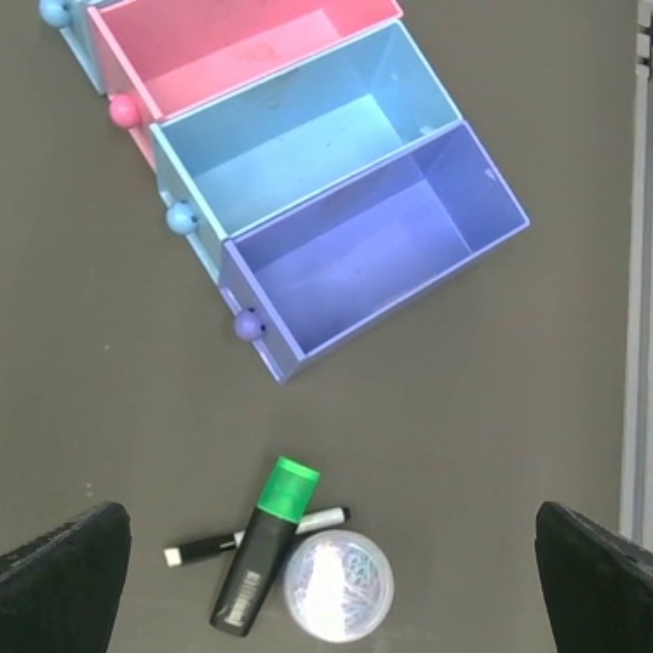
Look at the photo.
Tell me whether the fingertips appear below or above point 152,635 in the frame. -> The fingertips appear above point 152,635 in the frame.
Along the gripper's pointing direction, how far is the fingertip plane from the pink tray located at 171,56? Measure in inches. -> About 14.8in along the axis.
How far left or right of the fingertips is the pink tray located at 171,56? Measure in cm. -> Something like 10.8cm to the left.
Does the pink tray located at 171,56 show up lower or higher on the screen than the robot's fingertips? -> The pink tray located at 171,56 is higher in the photo.
